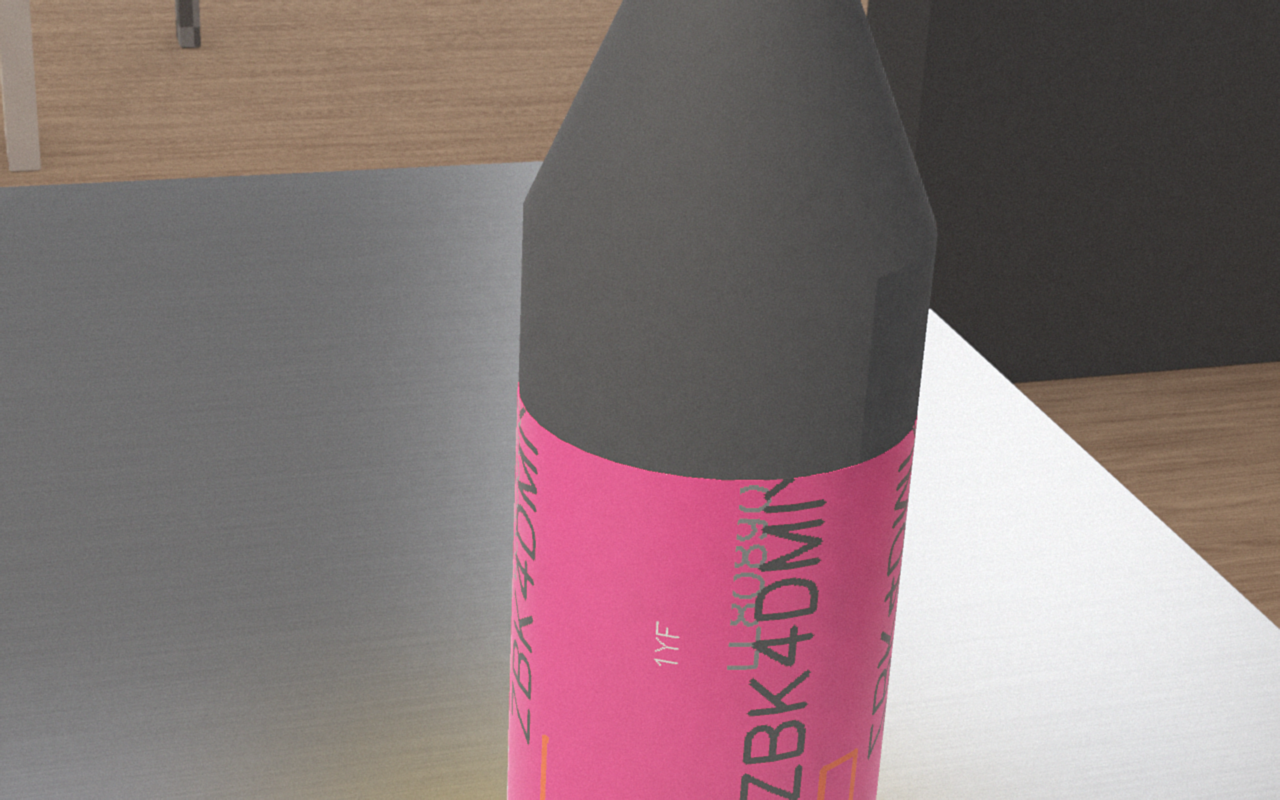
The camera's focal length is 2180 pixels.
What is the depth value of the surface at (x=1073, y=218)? 2568 millimeters.
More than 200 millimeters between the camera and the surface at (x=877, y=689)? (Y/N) Y.
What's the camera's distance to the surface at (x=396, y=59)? 3827 millimeters.
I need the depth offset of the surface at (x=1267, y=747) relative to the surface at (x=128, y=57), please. -3170 millimeters.
